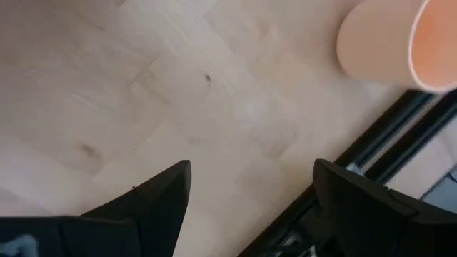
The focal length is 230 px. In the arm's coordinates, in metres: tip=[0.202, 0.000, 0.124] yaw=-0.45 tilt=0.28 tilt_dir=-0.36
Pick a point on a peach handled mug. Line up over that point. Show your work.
Peach handled mug: at (397, 43)
Going straight down, the gripper lands at: (204, 106)
Gap right in the image ≈ 0.135 m
Gap up in the image ≈ 0.059 m
Image right, in the arm's axes = (cos(yaw), sin(yaw)) = (cos(-0.45), sin(-0.45)) = (0.900, -0.435)
Image up, in the arm's axes = (-sin(yaw), cos(yaw)) = (0.435, 0.900)
Move = gap right × image right + gap up × image up = 0.135 × (0.900, -0.435) + 0.059 × (0.435, 0.900) = (0.147, -0.006) m
New position = tip + move = (0.202, 0.000) + (0.147, -0.006) = (0.349, -0.006) m
Length of the move = √(0.147² + (-0.006)²) = 0.147 m
Lined up already (within 0.02 m)? 0.147 ≥ 0.02, so no
